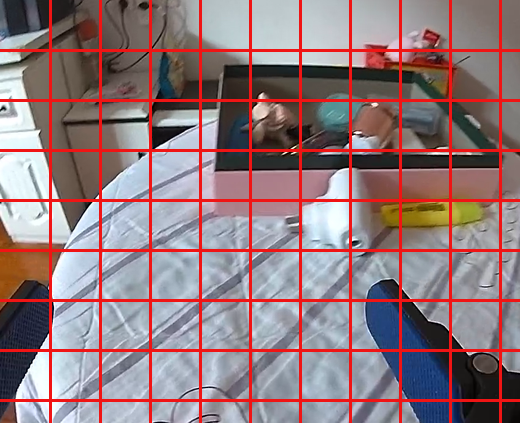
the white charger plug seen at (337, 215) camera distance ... 277 mm
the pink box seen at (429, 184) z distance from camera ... 319 mm
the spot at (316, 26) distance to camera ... 1318 mm
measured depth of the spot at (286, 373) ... 214 mm
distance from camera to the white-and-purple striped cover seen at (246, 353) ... 223 mm
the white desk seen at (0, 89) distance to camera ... 840 mm
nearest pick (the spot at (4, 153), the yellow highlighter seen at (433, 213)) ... The yellow highlighter seen at (433, 213)
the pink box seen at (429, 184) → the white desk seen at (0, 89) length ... 1068 mm
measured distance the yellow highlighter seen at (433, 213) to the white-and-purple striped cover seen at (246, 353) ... 206 mm
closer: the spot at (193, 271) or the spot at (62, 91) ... The spot at (193, 271)
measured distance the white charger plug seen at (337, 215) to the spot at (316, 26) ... 1268 mm
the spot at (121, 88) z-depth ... 1209 mm
